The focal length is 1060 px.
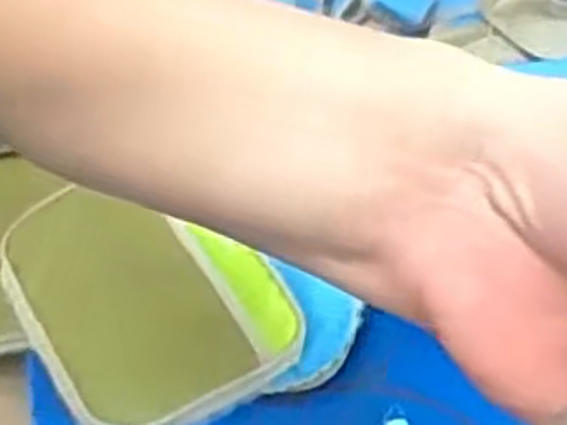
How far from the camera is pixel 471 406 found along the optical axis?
562 millimetres

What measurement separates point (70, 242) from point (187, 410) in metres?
0.130

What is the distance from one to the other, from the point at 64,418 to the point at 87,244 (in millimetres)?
102

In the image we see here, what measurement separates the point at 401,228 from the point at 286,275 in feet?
1.252

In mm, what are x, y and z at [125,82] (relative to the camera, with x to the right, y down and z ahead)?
(-44, -37, 299)

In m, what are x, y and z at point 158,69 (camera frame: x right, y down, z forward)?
(-0.034, -0.039, 0.287)

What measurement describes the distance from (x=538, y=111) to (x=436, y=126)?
0.024m

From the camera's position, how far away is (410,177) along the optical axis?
240mm

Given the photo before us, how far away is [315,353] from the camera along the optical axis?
589mm

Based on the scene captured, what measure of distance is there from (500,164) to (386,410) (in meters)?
0.357

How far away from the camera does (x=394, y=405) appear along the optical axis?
1.870 ft

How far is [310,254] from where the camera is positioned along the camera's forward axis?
0.862 ft

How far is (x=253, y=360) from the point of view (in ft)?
1.897

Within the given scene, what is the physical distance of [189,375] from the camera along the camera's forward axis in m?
0.565

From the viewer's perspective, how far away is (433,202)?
0.236m

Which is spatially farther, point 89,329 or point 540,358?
point 89,329

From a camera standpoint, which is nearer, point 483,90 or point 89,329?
point 483,90

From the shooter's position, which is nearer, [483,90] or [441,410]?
[483,90]

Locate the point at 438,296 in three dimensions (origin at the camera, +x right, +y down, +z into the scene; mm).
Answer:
(34, 19, 234)

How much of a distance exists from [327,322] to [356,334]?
0.018m

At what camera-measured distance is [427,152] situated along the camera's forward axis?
0.786 feet
